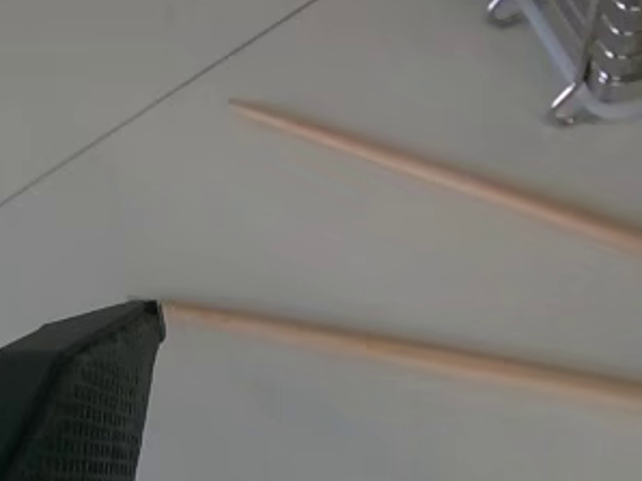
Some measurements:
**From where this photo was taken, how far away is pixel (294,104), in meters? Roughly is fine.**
0.32

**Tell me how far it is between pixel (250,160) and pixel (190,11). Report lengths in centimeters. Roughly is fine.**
9

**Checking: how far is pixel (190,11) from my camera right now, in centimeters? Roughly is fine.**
35

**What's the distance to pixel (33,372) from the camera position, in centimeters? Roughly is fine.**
7

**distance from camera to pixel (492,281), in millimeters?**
262

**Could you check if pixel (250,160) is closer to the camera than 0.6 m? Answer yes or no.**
Yes.

